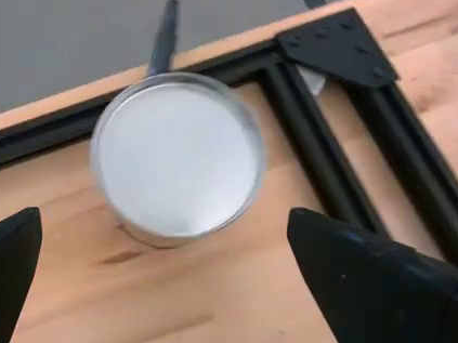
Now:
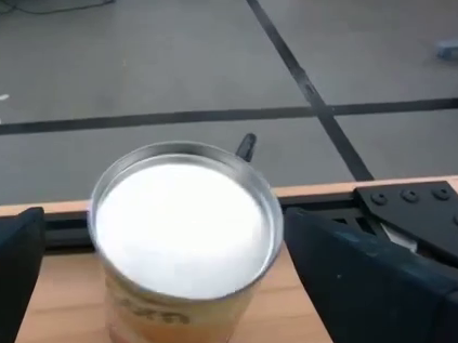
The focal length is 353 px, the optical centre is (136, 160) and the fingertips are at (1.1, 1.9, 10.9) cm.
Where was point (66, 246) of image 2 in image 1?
[33, 152]
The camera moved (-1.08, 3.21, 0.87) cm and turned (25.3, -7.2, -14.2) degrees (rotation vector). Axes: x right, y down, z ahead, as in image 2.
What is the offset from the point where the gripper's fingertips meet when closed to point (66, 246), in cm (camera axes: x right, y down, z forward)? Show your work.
Same point in image 1: (33, 152)
Lens distortion: small
With the camera's turn undone = (33, 152) rotated by (-25.3, 7.2, 14.2) degrees = (59, 291)
Parallax in y = 291 − 246 = 45 px
Pixels from centre = 291 − 160 = 131 px
Depth = (focal length × move down − pixels from centre × move ahead) / parallax = (353 × 3.21 − 131 × 0.87) / 45 = (1133.13 − 113.97) / 45 = 1019.16 / 45 = 22.6 cm
Right of the camera = (x − centre x) × depth / focal length = (66 − 136) × 22.6 / 353 = -4.5 cm
Down from the camera = (y − centre y) × depth / focal length = (246 − 160) × 22.6 / 353 = 5.5 cm
Offset = (right, down, depth) − fingertips = (-4.5, 5.5, 22.6) − (1.1, 1.9, 10.9) = (-5.6, 3.6, 11.7) cm
Between the fingers? no
